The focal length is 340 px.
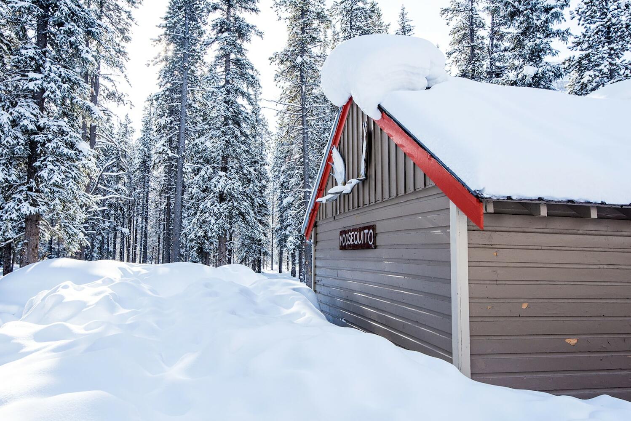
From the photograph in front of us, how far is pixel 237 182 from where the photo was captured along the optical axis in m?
18.0

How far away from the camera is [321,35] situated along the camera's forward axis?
1680 centimetres

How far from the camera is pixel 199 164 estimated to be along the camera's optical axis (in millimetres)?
18766

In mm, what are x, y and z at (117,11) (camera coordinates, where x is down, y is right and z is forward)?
(-9287, -9267, 16062)

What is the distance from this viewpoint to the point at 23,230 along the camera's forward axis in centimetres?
1764

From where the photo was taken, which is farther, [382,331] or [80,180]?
[80,180]

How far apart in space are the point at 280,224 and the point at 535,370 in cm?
2274

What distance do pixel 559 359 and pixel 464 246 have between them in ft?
5.77

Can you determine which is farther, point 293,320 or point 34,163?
point 34,163

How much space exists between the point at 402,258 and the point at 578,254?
85.8 inches

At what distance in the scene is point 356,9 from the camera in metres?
16.8

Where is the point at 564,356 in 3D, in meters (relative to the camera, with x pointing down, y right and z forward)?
(1.73, 2.95, 4.06)

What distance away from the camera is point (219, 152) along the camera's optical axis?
17641 millimetres

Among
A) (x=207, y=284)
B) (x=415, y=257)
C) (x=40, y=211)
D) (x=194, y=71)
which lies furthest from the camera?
(x=194, y=71)

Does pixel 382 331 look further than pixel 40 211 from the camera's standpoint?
No

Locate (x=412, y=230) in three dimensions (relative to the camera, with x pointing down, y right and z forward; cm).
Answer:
(29, 142, 504)

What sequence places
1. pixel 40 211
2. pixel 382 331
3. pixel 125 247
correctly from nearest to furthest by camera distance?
pixel 382 331
pixel 40 211
pixel 125 247

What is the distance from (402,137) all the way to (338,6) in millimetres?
15291

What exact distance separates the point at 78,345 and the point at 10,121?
32.8 feet

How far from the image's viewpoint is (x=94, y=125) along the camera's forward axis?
47.6 feet

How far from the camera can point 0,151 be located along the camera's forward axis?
993cm

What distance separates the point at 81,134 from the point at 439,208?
12.7 meters

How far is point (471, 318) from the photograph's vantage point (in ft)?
12.8
